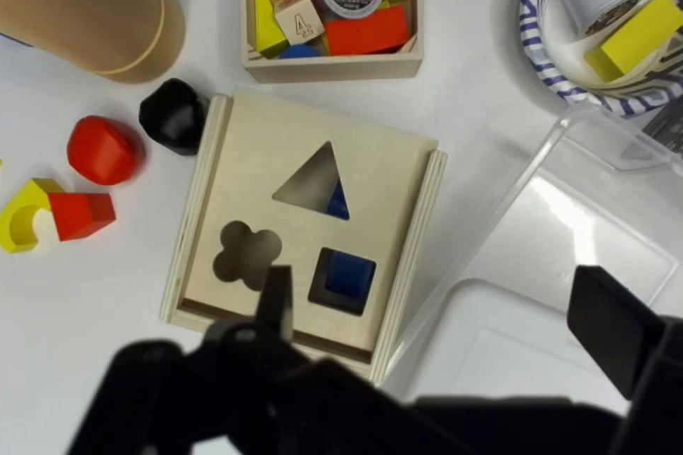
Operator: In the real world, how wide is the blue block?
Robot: 27 mm
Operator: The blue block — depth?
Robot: 314 mm
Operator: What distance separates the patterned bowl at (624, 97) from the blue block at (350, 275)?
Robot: 257 mm
